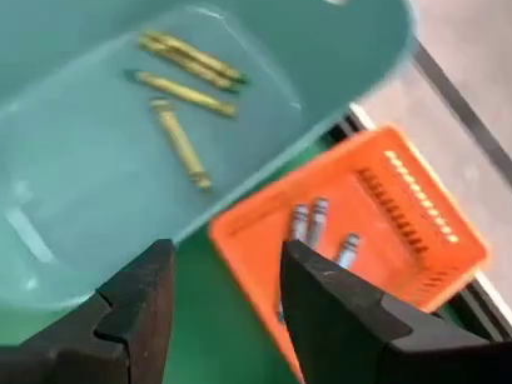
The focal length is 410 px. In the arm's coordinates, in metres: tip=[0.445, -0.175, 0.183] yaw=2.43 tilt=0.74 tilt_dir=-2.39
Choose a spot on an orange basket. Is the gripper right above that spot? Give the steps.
Orange basket: pixel (422, 252)
Going straight down, the gripper lands at: (187, 316)
Gap right in the picture ~ 0.173 m
Gap up in the picture ~ 0.046 m
Picture right, in the arm's axes = (cos(yaw), sin(yaw)) = (cos(2.43), sin(2.43)) = (-0.757, 0.653)
Picture up, in the arm's axes = (-sin(yaw), cos(yaw)) = (-0.653, -0.757)
Move = gap right * picture right + gap up * picture up = 0.173 * (-0.757, 0.653) + 0.046 * (-0.653, -0.757) = (-0.161, 0.078) m
New position = tip + move = (0.445, -0.175) + (-0.161, 0.078) = (0.284, -0.097) m
Distance to move = sqrt((-0.161)**2 + 0.078**2) = 0.179 m
Lined up (within 0.02 m)? 0.179 >= 0.02, so no
